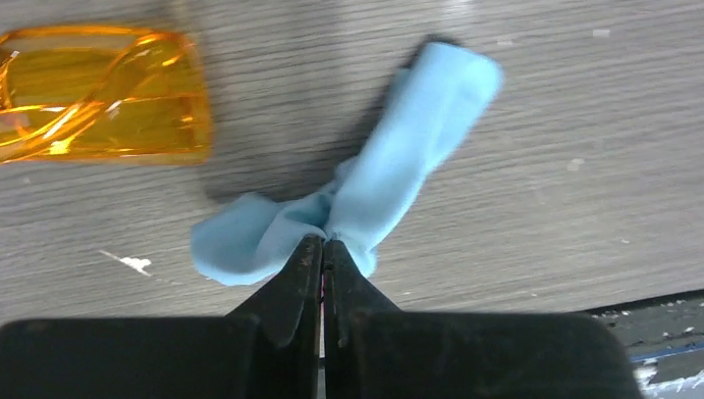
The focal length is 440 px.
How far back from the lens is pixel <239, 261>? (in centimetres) 16.3cm
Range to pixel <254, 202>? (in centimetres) 16.7cm
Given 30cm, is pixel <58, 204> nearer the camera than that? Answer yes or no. yes
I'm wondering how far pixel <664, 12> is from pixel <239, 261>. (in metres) 0.172m
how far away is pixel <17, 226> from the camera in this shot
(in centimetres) 15.8cm
